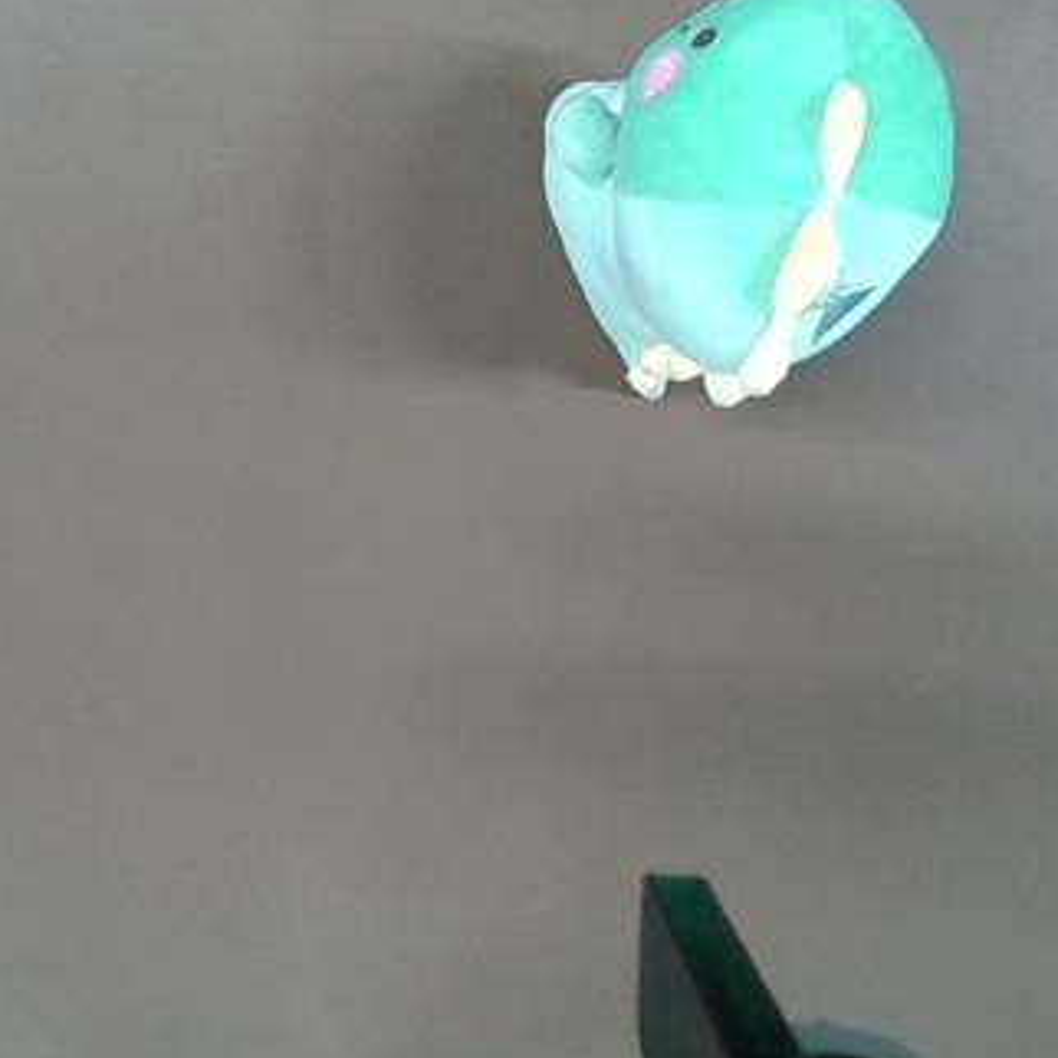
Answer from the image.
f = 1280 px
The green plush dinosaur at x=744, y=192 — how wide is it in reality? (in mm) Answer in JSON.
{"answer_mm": 107}
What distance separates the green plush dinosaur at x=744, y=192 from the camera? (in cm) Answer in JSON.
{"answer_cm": 37.7}
